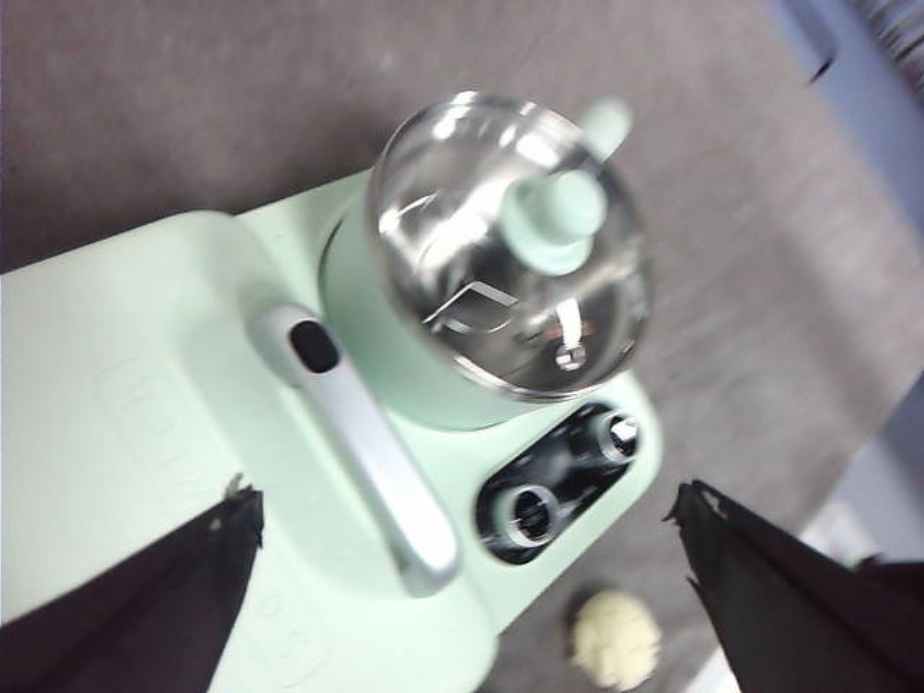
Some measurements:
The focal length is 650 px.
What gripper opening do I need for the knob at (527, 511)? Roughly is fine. 0.04 metres.
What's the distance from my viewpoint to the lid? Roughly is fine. 0.29 metres.
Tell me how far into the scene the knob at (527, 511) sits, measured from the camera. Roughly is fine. 0.35 metres.
